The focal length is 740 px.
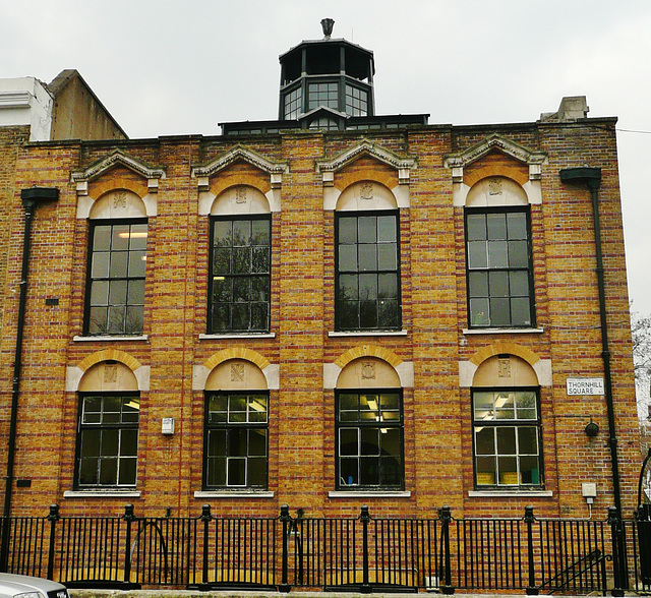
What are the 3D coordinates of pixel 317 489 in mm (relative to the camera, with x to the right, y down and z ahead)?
(-144, 3612, 14070)

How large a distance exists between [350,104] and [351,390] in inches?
702

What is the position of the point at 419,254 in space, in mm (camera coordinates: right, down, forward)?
(1882, -885, 14859)

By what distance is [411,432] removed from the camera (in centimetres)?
1427

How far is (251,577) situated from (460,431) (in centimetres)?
465

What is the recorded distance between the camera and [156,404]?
48.3 ft

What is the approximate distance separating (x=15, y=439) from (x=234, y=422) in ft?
14.5

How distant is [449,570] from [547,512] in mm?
3463

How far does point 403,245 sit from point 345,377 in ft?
9.59

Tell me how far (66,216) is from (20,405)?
4.04 m

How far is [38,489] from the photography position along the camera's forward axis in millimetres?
14617

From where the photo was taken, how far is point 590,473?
13672 mm

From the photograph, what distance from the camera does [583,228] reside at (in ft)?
48.1

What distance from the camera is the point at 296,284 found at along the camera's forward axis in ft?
49.1

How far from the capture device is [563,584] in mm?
12453

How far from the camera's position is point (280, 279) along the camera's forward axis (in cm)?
1509

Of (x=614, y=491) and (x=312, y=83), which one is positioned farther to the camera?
(x=312, y=83)

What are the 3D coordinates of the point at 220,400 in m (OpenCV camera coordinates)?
(-2.12, 2.03, 14.94)

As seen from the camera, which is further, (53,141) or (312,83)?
(312,83)

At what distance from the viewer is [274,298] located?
15.1 meters

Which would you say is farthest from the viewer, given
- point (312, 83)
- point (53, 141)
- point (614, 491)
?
point (312, 83)

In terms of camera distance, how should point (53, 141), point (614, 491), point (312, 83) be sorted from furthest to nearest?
point (312, 83) → point (53, 141) → point (614, 491)
